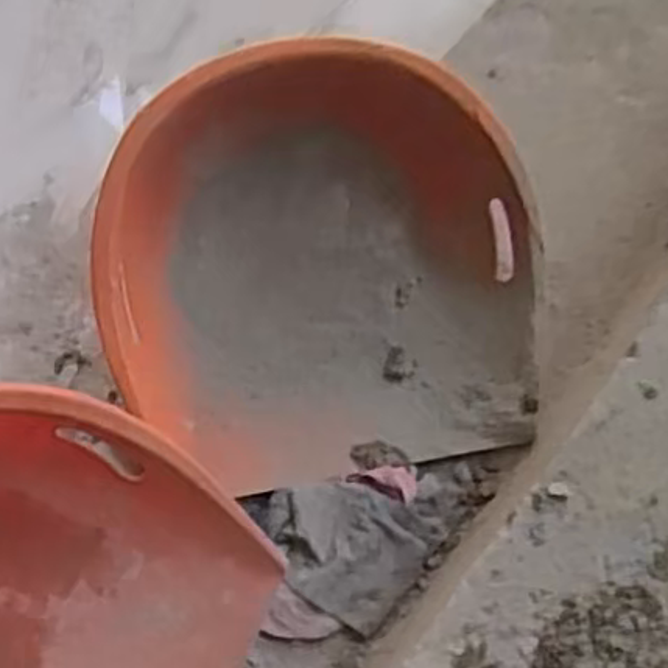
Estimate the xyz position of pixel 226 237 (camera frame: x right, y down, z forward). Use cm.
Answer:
(-11.6, -10.0, 104.6)

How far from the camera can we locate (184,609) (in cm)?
83.7

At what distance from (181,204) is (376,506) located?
36.5 centimetres

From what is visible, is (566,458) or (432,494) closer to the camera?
(566,458)

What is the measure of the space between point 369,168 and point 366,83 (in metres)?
0.089

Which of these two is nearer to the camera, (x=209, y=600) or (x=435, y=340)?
(x=209, y=600)

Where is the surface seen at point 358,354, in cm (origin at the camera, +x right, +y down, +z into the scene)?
(2.3, 2.3, 103.6)

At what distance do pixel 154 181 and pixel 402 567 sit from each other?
449 millimetres

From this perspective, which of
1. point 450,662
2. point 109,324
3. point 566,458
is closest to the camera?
point 450,662

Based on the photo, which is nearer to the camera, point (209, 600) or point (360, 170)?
point (209, 600)

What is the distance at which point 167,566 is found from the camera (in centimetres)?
83.7

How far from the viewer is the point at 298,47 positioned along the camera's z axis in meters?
0.975

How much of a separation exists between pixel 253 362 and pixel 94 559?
0.956ft

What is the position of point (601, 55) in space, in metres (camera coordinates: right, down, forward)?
(0.305, -0.319, 1.242)

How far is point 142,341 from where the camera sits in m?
0.994

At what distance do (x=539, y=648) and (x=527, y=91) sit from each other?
26.65 inches

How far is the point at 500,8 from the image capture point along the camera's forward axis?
124.7 cm

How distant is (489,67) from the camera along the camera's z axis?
3.895ft

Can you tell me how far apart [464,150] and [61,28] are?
2.153 ft

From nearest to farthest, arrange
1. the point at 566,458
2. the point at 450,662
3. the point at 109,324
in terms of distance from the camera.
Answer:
the point at 450,662 < the point at 566,458 < the point at 109,324

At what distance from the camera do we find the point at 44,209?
1.248 m

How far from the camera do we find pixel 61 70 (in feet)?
4.402

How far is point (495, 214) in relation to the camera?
1054 millimetres
